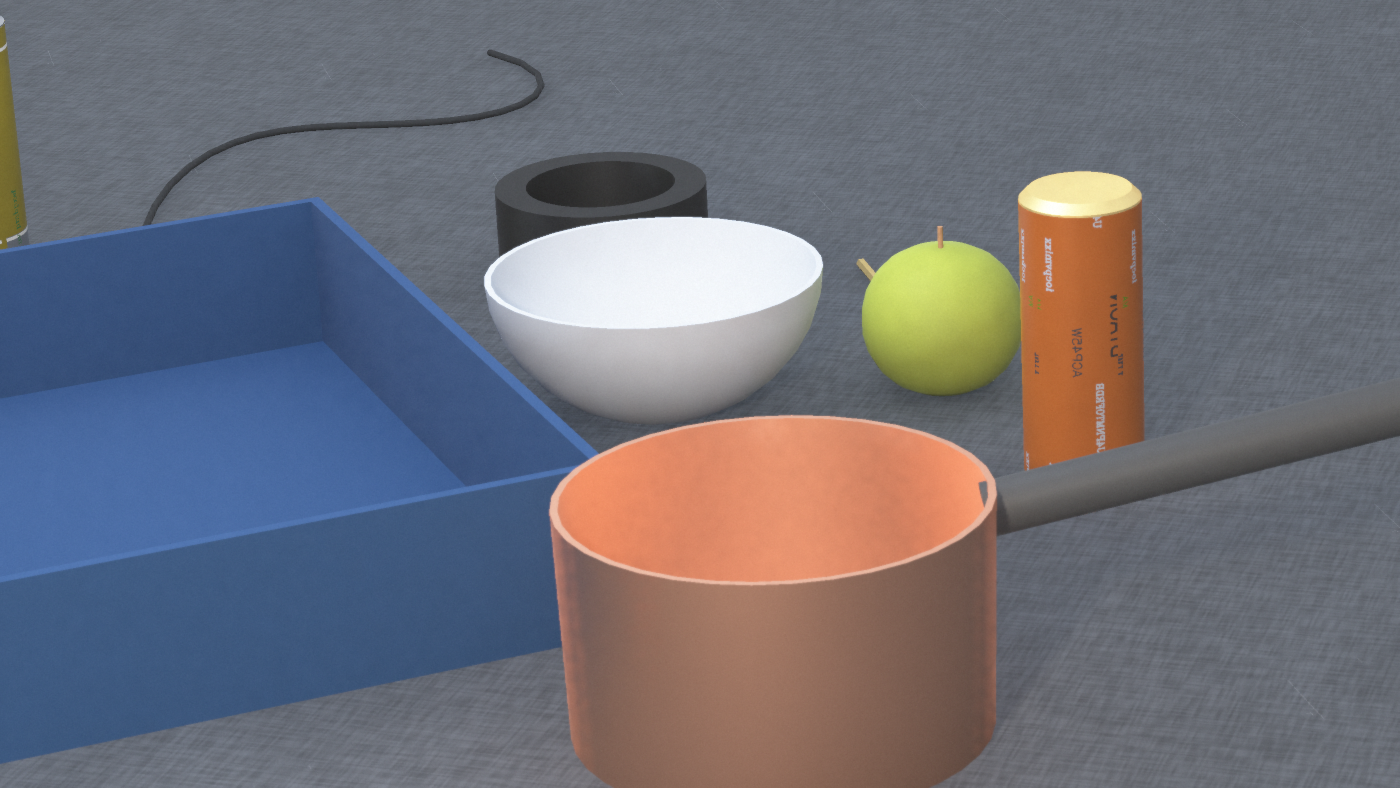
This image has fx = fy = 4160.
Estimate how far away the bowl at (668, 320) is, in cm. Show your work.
True size ≈ 14.5 cm
Endpoints: (493, 320), (811, 320)
Size in the image = 811 − 493 = 318 px
Distance from the camera = focal length × true size / size in the image = 4160 × 14.5 / 318 = 189.7 cm
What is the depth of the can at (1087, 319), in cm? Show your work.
True size ≈ 5.2 cm
Endpoints: (1021, 321), (1142, 319)
Size in the image = √((1142 − 1021)² + (321 − 319)²) = 121 px
Distance from the camera = focal length × true size / size in the image = 4160 × 5.2 / 121 = 178.8 cm
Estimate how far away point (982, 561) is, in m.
1.551
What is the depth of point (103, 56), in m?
2.554
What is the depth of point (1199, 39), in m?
2.471
